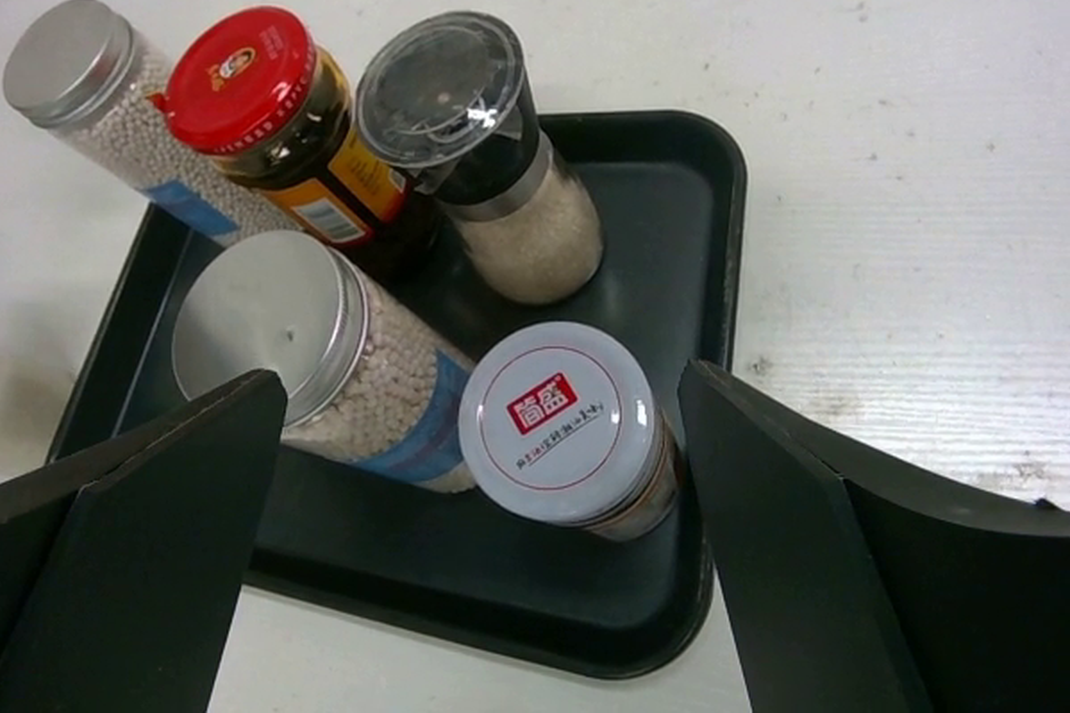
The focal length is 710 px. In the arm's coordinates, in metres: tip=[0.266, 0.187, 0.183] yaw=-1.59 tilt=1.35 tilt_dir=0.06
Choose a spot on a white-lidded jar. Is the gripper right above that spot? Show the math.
White-lidded jar: at (568, 445)
Where the gripper would land: (568, 454)
Error right in the picture ≈ 0.001 m
Error up in the picture ≈ 0.002 m
Picture right, in the arm's axes = (cos(yaw), sin(yaw)) = (cos(-1.59), sin(-1.59)) = (-0.019, -1.000)
Picture up, in the arm's axes = (-sin(yaw), cos(yaw)) = (1.000, -0.019)
Move = error right × picture right + error up × picture up = 0.001 × (-0.019, -1.000) + 0.002 × (1.000, -0.019) = (0.002, -0.001) m
Goal = tip + move = (0.266, 0.187) + (0.002, -0.001) = (0.268, 0.186) m
Distance to move = √(0.002² + (-0.001)²) = 0.002 m
Lined up (within 0.02 m)? 0.002 < 0.02, so yes
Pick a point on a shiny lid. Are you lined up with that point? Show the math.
Shiny lid: at (438, 88)
Where the gripper would land: (568, 454)
Error right in the picture ≈ -0.025 m
Error up in the picture ≈ 0.113 m
Picture right, in the arm's axes = (cos(yaw), sin(yaw)) = (cos(-1.59), sin(-1.59)) = (-0.019, -1.000)
Picture up, in the arm's axes = (-sin(yaw), cos(yaw)) = (1.000, -0.019)
Move = error right × picture right + error up × picture up = -0.025 × (-0.019, -1.000) + 0.113 × (1.000, -0.019) = (0.113, 0.023) m
Goal = tip + move = (0.266, 0.187) + (0.113, 0.023) = (0.379, 0.210) m
Distance to move = √(0.113² + 0.023²) = 0.115 m
Lined up (within 0.02 m)? 0.115 ≥ 0.02, so no
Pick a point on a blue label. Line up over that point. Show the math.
Blue label: at (172, 195)
Where the gripper would land: (568, 454)
Error right in the picture ≈ -0.191 m
Error up in the picture ≈ 0.144 m
Picture right, in the arm's axes = (cos(yaw), sin(yaw)) = (cos(-1.59), sin(-1.59)) = (-0.019, -1.000)
Picture up, in the arm's axes = (-sin(yaw), cos(yaw)) = (1.000, -0.019)
Move = error right × picture right + error up × picture up = -0.191 × (-0.019, -1.000) + 0.144 × (1.000, -0.019) = (0.148, 0.188) m
Goal = tip + move = (0.266, 0.187) + (0.148, 0.188) = (0.414, 0.375) m
Distance to move = √(0.148² + 0.188²) = 0.239 m
Lined up before the move (within 0.02 m)? 0.239 ≥ 0.02, so no
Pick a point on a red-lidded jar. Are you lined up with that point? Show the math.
Red-lidded jar: at (256, 100)
Where the gripper would land: (568, 454)
Error right in the picture ≈ -0.096 m
Error up in the picture ≈ 0.127 m
Picture right, in the arm's axes = (cos(yaw), sin(yaw)) = (cos(-1.59), sin(-1.59)) = (-0.019, -1.000)
Picture up, in the arm's axes = (-sin(yaw), cos(yaw)) = (1.000, -0.019)
Move = error right × picture right + error up × picture up = -0.096 × (-0.019, -1.000) + 0.127 × (1.000, -0.019) = (0.129, 0.094) m
Goal = tip + move = (0.266, 0.187) + (0.129, 0.094) = (0.395, 0.281) m
Distance to move = √(0.129² + 0.094²) = 0.160 m
Lined up (within 0.02 m)? 0.160 ≥ 0.02, so no
